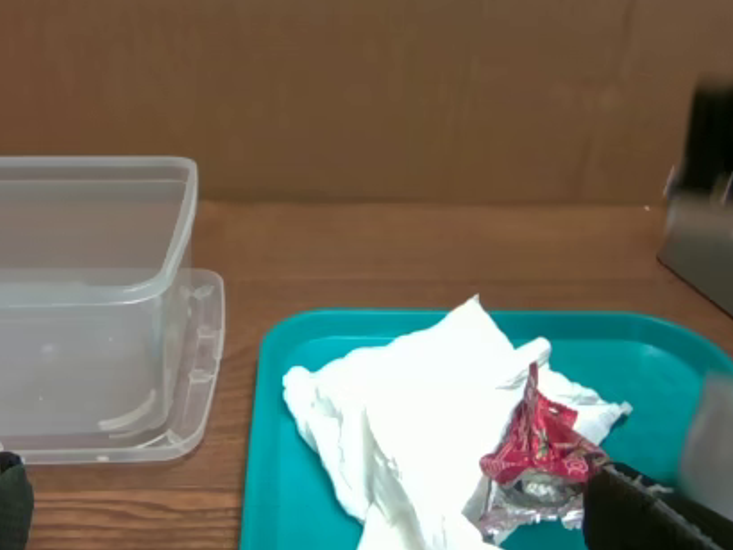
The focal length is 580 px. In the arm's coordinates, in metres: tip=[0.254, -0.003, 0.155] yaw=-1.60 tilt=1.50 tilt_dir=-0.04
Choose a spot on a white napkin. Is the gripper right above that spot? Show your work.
White napkin: at (403, 409)
Where the gripper would land: below the picture
Error right in the picture: about 0.056 m
Error up in the picture: about 0.171 m
Picture right, in the arm's axes = (cos(yaw), sin(yaw)) = (cos(-1.60), sin(-1.60)) = (-0.029, -1.000)
Picture up, in the arm's axes = (-sin(yaw), cos(yaw)) = (1.000, -0.029)
Move = error right * picture right + error up * picture up = 0.056 * (-0.029, -1.000) + 0.171 * (1.000, -0.029) = (0.169, -0.061) m
Goal = tip + move = (0.254, -0.003) + (0.169, -0.061) = (0.423, -0.064) m
Distance to move = sqrt(0.169^2 + (-0.061)^2) = 0.180 m
Lined up (within 0.02 m)? 0.180 >= 0.02, so no
